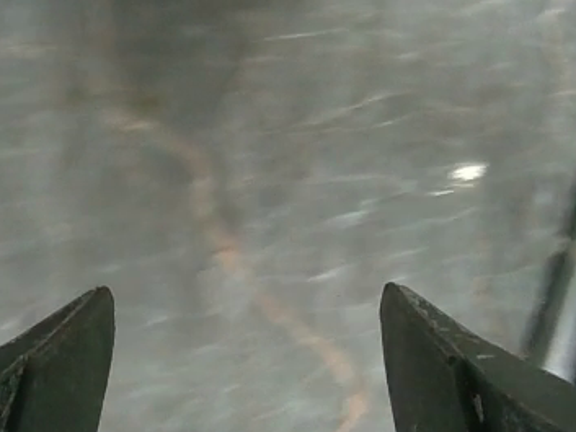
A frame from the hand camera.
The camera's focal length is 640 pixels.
### Has the spot at (485, 251) got more than 60 cm of space between it and the camera? Write 1 for yes and 0 for no.
0

### Please tell me the depth of the spot at (560, 217) as seen from the camera. Answer in cm.
Approximately 23.8 cm

### How far is the spot at (105, 80) from where the picture was taken? Answer in cm.
Approximately 22.9 cm

### What depth does the camera see the spot at (527, 264) at? Answer in cm.
Approximately 24.4 cm

### Would you say the spot at (268, 165) lies more than 49 cm from where the camera is? Write 1 for yes and 0 for no.
0

### If I'm looking through this camera, how far away is the spot at (265, 385)? Answer in cm.
Approximately 26.3 cm

